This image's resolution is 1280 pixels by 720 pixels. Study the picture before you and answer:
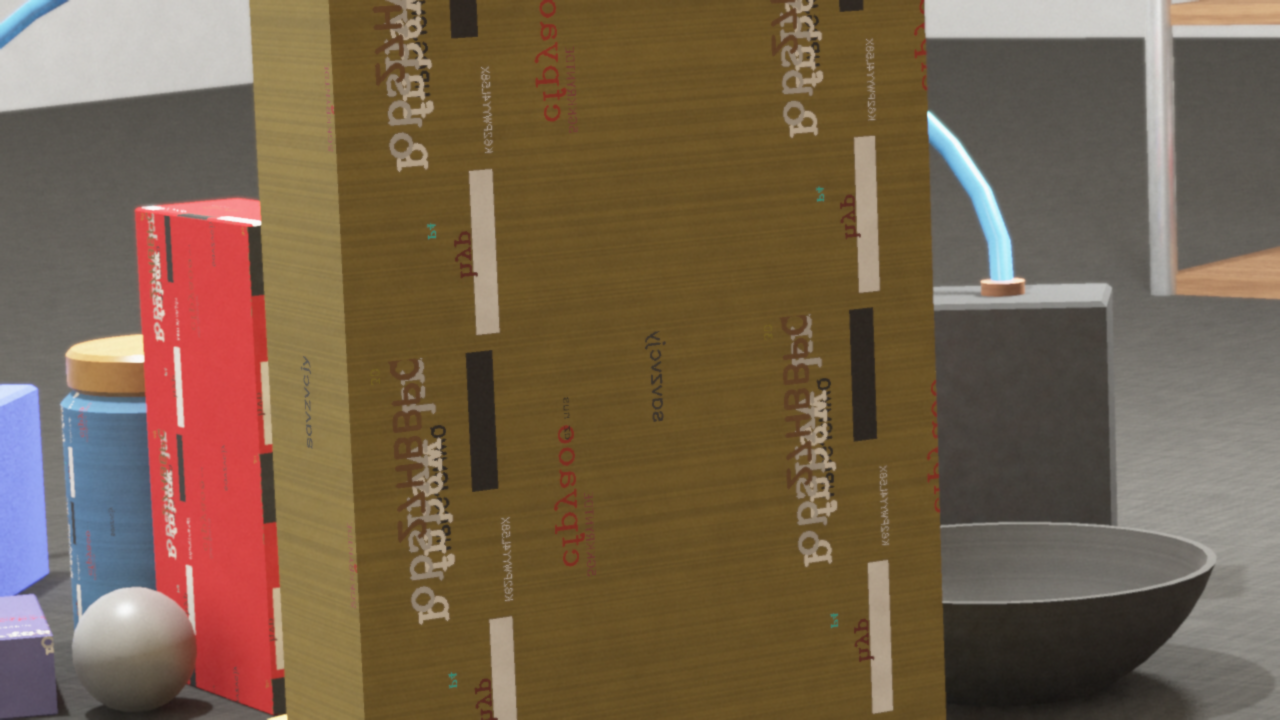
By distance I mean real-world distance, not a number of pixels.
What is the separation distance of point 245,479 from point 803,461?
0.27 metres

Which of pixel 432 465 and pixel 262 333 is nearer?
pixel 432 465

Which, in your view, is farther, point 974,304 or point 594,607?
point 974,304

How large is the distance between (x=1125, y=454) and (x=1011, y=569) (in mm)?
419

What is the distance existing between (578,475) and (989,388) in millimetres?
397

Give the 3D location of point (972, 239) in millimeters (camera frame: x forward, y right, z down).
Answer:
(2736, 232, -84)

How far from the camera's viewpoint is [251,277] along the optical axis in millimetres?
1315

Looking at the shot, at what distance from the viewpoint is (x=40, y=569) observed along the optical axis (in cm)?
159.6

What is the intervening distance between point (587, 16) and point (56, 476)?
839 mm

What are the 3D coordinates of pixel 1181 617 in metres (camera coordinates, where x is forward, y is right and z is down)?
(1.305, 0.180, 0.086)

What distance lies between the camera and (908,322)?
1145 millimetres

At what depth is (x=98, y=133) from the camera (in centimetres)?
407.7

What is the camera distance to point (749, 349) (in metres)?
1.12

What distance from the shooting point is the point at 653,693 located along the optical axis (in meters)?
1.11

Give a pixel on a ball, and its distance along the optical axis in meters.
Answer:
(134, 649), 1.329 meters

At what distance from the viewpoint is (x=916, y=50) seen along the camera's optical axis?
1.14 m

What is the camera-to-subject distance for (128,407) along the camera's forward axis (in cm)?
140.6

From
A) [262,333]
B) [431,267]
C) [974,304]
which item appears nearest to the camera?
[431,267]
